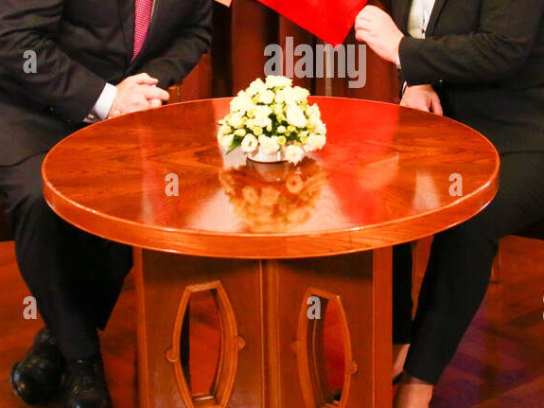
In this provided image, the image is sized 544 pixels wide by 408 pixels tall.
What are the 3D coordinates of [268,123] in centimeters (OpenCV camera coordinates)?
(-1, -15, 237)

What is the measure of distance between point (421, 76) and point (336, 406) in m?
0.76

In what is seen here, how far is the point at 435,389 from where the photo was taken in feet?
9.75

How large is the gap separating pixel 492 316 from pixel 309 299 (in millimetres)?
1038

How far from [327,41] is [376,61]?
275 millimetres

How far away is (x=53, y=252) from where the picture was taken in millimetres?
2755

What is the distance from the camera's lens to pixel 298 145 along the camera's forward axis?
94.1 inches

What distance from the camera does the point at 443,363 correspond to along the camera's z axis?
8.63ft

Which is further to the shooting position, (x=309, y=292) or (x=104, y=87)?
(x=104, y=87)

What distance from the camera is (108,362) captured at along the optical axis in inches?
123

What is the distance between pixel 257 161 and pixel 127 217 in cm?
37

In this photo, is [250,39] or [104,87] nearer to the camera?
[104,87]

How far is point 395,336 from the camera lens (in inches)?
112

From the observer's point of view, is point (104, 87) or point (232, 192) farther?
point (104, 87)

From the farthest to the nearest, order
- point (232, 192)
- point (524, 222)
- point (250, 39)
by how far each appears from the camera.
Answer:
point (250, 39) > point (524, 222) > point (232, 192)

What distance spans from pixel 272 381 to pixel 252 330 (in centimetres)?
11

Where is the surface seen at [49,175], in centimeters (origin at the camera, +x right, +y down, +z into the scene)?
(-41, -5, 237)

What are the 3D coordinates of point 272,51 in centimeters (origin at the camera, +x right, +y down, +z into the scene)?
(0, -48, 406)

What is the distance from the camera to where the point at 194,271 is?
2399 millimetres

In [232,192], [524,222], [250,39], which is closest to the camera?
[232,192]

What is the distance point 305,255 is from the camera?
2.05 m

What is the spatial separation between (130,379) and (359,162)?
918 millimetres

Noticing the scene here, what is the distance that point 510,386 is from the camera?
295cm
